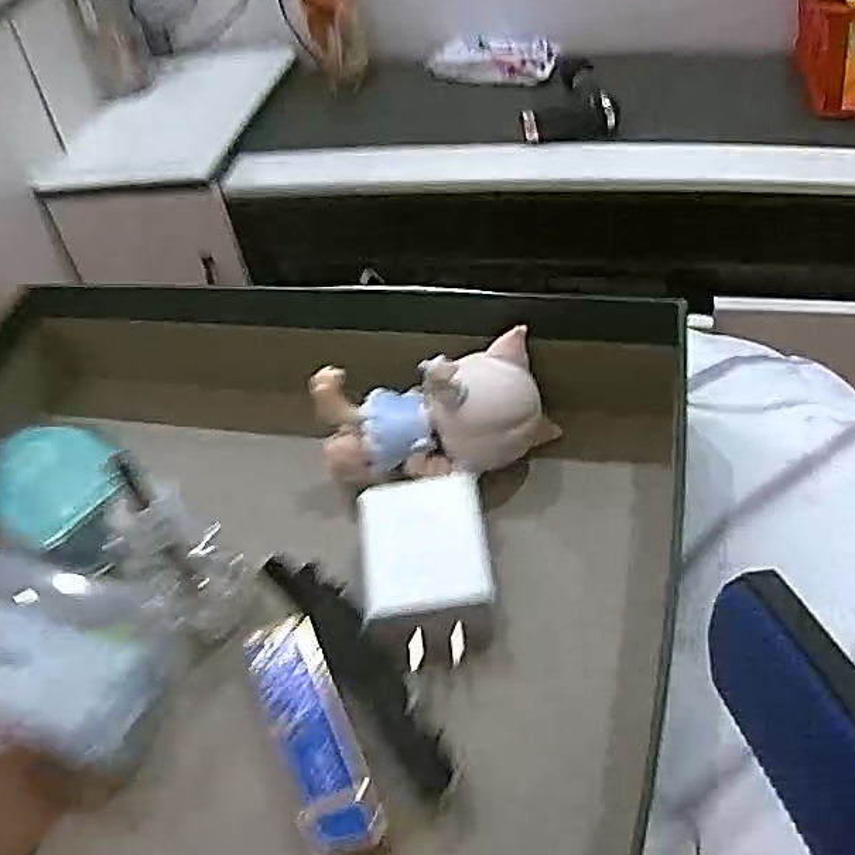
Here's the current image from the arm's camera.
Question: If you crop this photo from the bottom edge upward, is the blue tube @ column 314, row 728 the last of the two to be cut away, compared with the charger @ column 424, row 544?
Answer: no

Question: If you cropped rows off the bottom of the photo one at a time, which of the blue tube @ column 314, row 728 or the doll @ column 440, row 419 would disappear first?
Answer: the blue tube

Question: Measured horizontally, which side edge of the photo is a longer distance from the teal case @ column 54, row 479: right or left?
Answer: right

